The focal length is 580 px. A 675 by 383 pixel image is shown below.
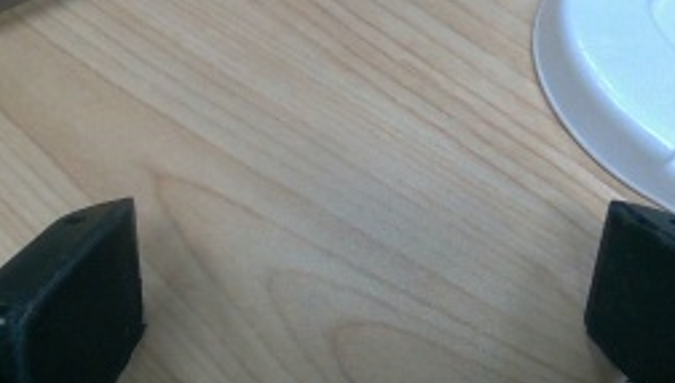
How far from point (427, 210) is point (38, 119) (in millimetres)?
83

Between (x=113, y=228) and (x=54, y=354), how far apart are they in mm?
21

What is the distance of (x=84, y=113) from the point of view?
0.397 ft

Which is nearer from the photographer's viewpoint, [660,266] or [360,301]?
[660,266]

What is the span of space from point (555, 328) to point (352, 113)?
2.25 inches

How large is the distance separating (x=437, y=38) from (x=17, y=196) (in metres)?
0.096

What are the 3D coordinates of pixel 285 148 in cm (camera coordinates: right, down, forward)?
(-1.1, -0.9, 11.9)

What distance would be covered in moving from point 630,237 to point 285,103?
7.2 cm

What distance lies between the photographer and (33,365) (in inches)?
2.31

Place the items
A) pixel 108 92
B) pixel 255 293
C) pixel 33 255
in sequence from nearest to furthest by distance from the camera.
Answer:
pixel 33 255, pixel 255 293, pixel 108 92

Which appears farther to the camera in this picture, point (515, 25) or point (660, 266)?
point (515, 25)

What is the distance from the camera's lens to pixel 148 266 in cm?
10.5

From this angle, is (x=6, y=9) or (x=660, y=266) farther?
(x=6, y=9)

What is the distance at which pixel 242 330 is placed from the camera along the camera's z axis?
10.0 cm

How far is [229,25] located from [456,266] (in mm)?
75

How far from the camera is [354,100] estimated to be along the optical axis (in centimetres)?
12.5

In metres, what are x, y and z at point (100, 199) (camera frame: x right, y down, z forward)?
(-0.046, 0.002, 0.111)

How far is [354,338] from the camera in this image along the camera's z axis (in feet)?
0.328

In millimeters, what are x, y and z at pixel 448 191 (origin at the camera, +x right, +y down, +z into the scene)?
(21, 0, 115)

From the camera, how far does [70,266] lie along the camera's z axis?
6.7 cm

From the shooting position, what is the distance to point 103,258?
0.075m

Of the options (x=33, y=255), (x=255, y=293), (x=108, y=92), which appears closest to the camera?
(x=33, y=255)

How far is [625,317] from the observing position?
8.3 centimetres
